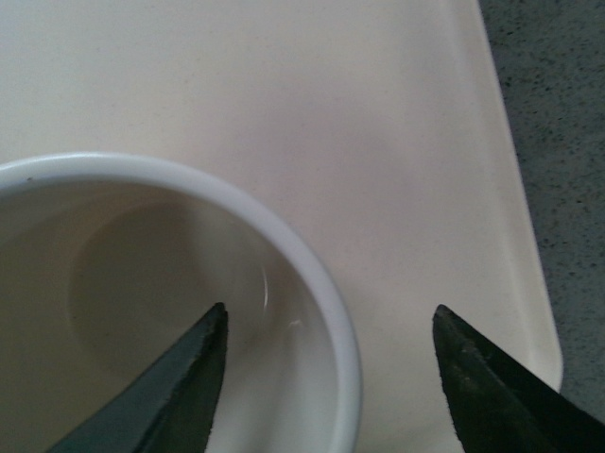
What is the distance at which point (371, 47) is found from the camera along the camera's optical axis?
163 millimetres

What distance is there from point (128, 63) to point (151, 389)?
0.123 meters

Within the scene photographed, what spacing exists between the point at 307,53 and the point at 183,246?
9.5 cm

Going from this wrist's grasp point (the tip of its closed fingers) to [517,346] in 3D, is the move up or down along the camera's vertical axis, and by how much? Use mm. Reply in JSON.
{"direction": "down", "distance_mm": 37}

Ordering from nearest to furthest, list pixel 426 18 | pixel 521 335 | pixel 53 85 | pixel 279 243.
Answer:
pixel 279 243, pixel 53 85, pixel 426 18, pixel 521 335

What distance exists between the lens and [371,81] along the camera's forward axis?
0.536 feet

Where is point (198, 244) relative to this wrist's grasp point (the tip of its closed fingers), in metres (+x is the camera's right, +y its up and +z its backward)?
(-0.050, 0.017, -0.050)

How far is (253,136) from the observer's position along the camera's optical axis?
153 millimetres

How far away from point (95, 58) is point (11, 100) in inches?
1.27

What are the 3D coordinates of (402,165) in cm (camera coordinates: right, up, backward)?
(4.5, 3.0, -17.0)

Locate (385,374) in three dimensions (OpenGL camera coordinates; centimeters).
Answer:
(3.9, -6.7, -17.5)

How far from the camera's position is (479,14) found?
0.164m

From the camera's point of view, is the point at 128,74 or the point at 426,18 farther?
the point at 426,18

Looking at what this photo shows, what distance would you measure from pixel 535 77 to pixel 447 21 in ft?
0.183

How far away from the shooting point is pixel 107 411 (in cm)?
6.3

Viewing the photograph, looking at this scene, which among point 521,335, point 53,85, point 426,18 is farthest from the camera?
point 521,335

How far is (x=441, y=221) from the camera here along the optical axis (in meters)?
0.176

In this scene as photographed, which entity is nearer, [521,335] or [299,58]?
[299,58]

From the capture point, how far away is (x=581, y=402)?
0.676ft

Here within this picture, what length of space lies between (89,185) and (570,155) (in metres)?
0.219

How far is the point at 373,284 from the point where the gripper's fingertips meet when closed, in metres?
0.074

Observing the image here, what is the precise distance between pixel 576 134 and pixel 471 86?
2.69 inches

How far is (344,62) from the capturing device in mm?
160

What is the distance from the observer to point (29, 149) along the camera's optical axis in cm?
13.5

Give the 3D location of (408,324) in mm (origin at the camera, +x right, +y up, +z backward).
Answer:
(50, -44, -176)

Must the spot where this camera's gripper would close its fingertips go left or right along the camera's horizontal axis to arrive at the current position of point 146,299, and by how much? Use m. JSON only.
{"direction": "left", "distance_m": 0.068}

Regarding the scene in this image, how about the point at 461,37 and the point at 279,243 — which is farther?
the point at 461,37
